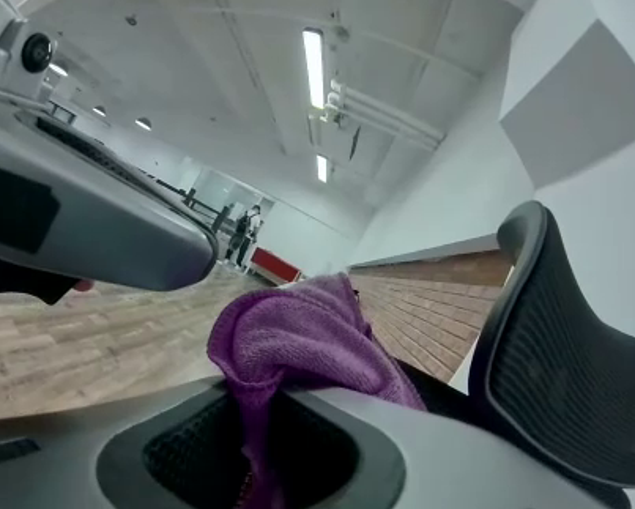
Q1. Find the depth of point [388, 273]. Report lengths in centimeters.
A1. 245.9

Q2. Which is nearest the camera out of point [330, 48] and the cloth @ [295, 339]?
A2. cloth @ [295, 339]

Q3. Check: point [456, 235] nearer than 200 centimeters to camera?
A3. Yes.

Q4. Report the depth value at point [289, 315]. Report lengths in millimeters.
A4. 104

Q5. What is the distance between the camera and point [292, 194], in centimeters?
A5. 468.2

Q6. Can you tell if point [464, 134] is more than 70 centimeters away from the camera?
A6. Yes.

